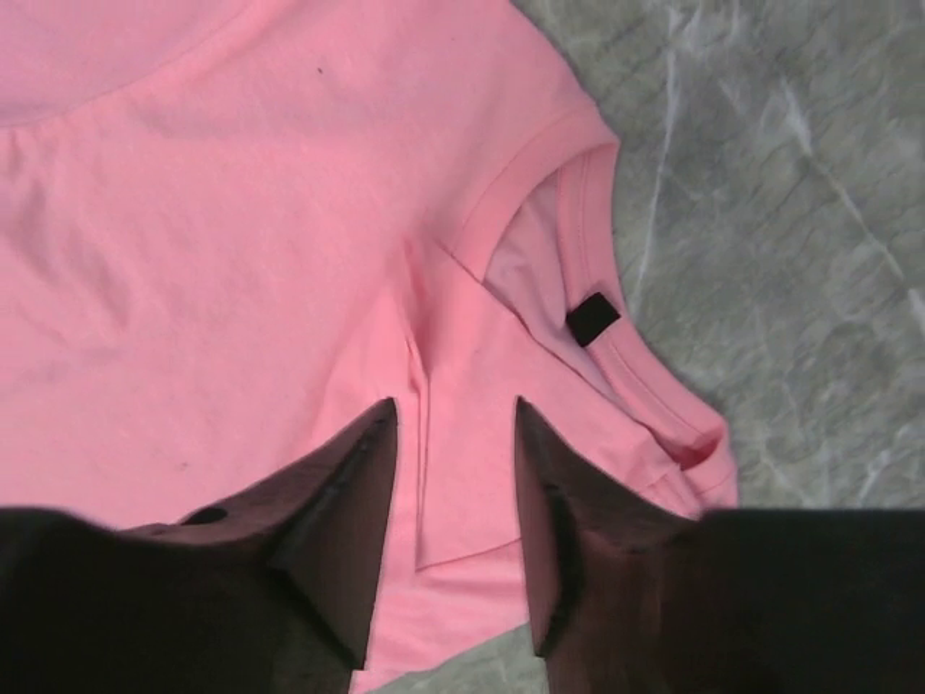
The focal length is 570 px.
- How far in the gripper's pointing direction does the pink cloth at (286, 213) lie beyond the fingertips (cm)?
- approximately 10.3 cm
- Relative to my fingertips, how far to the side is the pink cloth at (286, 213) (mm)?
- 70 mm left
